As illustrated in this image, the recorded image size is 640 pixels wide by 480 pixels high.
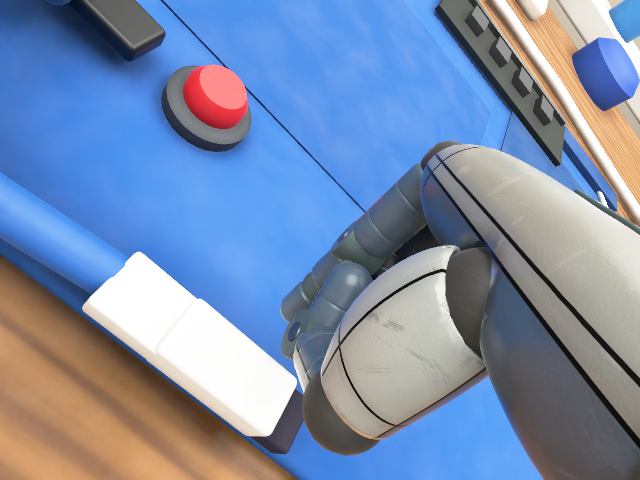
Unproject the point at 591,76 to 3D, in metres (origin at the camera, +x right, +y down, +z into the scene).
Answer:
(0.536, -0.323, 0.835)

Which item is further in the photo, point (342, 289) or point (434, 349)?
point (342, 289)

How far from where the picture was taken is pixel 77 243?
158 mm

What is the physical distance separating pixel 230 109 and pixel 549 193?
0.19 m

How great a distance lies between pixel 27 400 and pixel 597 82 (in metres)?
1.01

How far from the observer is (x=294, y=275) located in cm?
25.2

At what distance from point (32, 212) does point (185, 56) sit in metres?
0.15

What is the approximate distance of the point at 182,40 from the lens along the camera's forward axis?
261 mm

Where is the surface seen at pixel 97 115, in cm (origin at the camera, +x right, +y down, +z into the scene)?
(-11.2, -6.3, 21.2)

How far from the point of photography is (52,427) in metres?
0.17

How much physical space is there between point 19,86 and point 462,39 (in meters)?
0.47

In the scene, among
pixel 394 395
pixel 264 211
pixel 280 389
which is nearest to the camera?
pixel 394 395

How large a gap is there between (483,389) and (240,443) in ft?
0.65

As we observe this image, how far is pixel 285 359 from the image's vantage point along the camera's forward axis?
0.23 metres

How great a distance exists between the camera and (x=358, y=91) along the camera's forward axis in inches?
13.90

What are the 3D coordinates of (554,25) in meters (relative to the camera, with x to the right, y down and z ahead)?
(0.486, -0.445, 0.877)

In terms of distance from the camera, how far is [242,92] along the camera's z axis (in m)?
0.24

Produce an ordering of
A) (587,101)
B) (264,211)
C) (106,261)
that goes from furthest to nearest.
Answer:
(587,101), (264,211), (106,261)

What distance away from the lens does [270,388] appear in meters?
0.18

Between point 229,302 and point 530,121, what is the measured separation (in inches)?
19.31

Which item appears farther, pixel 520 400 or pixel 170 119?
pixel 170 119

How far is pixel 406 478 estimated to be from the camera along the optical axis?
252 millimetres

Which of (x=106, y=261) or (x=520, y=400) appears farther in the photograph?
(x=106, y=261)
